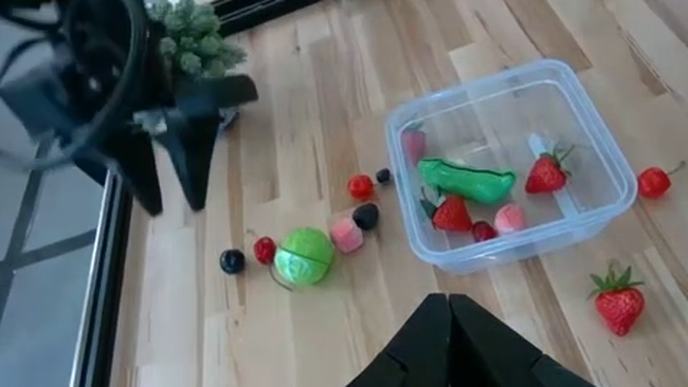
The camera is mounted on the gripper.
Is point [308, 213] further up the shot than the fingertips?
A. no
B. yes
B.
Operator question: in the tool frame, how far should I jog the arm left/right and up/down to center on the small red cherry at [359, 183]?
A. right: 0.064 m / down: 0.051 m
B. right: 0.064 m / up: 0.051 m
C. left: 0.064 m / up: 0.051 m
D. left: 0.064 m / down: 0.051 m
D.
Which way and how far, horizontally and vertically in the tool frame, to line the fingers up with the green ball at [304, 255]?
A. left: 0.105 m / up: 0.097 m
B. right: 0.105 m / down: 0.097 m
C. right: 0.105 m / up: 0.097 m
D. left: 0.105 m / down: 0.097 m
D.
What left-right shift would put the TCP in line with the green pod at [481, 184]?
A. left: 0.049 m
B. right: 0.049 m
B.
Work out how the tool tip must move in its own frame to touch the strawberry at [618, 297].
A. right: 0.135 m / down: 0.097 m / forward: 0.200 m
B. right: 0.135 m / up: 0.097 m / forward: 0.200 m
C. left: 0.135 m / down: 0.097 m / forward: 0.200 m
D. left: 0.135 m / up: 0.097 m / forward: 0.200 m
A.
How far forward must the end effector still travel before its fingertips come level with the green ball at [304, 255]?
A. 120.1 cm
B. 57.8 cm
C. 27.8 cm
C.
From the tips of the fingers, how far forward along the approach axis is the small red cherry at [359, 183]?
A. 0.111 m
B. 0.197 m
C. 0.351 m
C.
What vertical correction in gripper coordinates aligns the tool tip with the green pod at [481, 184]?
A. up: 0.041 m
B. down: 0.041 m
B.
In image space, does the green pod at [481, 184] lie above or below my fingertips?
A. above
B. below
A.
